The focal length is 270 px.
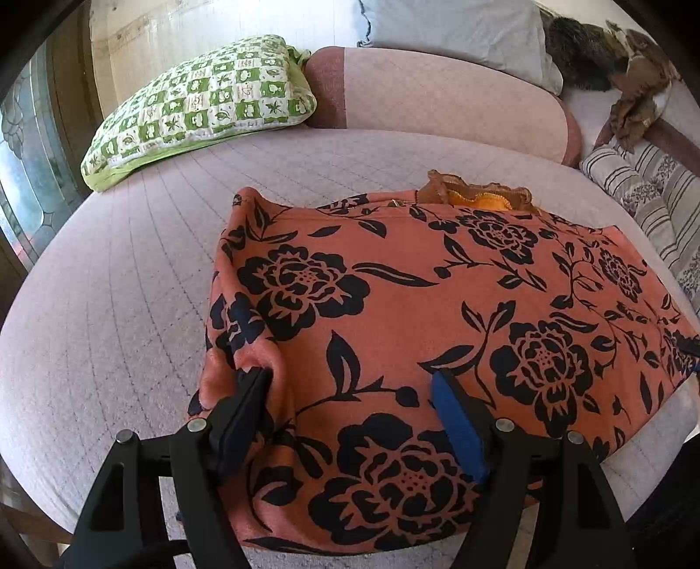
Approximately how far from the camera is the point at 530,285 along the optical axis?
145mm

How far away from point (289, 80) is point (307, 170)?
10.26 inches

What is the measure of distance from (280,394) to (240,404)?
0.020 metres

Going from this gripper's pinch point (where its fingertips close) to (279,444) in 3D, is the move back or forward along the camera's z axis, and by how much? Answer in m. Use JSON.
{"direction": "back", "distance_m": 0.044}

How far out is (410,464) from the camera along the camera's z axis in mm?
89

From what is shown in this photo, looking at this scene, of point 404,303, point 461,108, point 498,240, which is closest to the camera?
point 404,303

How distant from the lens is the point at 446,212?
19.7cm

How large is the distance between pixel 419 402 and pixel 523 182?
36.4 centimetres

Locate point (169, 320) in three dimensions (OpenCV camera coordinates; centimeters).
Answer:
(-11.2, 1.3, 14.1)

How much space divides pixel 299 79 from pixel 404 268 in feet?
1.608

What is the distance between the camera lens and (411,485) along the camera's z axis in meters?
0.083

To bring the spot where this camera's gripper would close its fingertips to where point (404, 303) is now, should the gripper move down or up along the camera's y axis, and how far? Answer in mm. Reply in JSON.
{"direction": "up", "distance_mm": 33}

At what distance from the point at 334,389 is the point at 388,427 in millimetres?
28

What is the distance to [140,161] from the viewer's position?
1.107 ft

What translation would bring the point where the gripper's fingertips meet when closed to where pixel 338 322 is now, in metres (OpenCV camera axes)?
(-0.005, -0.023, 0.003)

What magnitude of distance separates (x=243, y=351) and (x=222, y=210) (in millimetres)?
172

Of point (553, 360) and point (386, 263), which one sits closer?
point (553, 360)

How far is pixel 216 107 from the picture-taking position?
1.085 feet

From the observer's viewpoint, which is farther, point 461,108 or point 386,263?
point 461,108

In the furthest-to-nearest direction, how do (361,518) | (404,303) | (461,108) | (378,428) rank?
(461,108) → (404,303) → (378,428) → (361,518)

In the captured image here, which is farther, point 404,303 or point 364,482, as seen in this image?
point 404,303

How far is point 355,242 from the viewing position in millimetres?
172

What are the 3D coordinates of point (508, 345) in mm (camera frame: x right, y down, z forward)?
(82, 24, 119)

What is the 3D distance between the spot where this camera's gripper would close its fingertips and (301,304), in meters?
0.042

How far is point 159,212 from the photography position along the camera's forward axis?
9.31 inches

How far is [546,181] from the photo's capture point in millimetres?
321

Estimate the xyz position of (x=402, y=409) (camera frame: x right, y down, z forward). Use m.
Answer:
(0.023, 0.045, 0.104)
